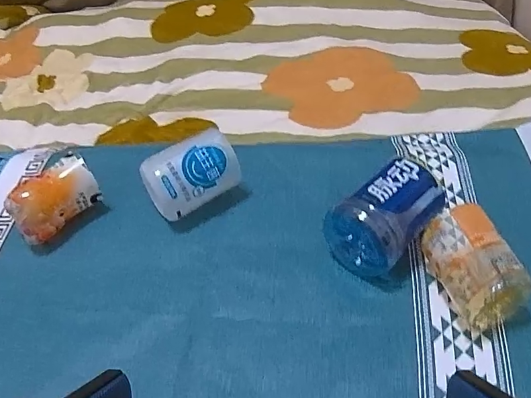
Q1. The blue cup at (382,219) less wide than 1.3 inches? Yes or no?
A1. No

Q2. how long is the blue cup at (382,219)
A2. Roughly 4.0 inches

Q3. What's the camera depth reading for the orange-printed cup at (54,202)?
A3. Roughly 16.4 inches

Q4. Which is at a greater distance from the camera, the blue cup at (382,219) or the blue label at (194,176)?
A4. The blue label

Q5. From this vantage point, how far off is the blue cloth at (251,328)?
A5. Roughly 14.6 inches

